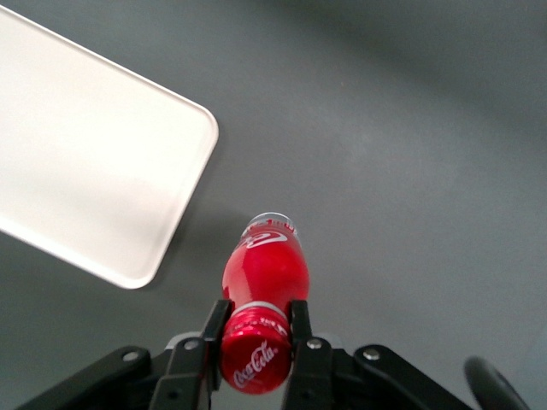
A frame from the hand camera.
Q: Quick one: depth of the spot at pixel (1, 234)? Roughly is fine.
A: 17 inches or so.
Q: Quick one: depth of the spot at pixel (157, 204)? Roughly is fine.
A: 17 inches or so.
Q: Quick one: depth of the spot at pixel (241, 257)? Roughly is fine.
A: 7 inches or so.
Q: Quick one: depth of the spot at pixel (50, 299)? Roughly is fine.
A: 18 inches or so.
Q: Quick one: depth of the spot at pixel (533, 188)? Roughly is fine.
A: 17 inches or so.
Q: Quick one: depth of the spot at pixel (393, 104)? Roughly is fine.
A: 17 inches or so.
